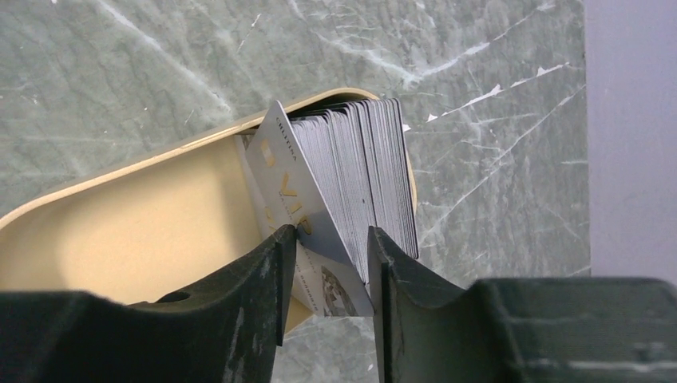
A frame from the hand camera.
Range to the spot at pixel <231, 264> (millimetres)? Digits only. 97
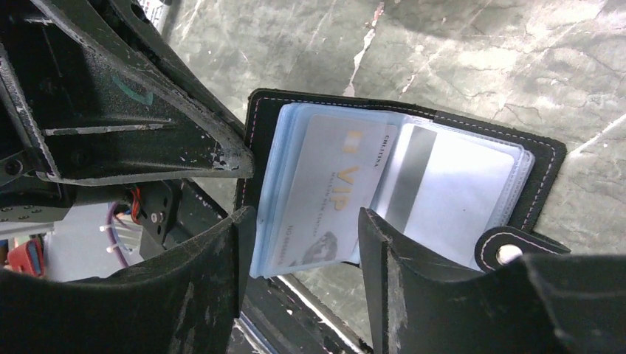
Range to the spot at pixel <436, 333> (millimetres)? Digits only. 57
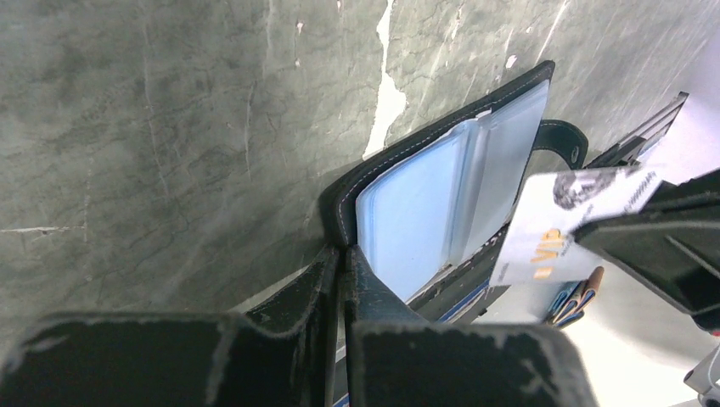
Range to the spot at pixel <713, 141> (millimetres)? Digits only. 563
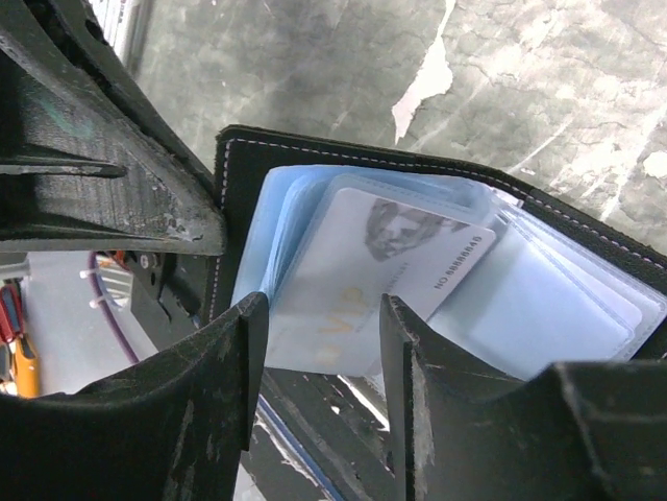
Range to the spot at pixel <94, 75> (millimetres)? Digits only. 138
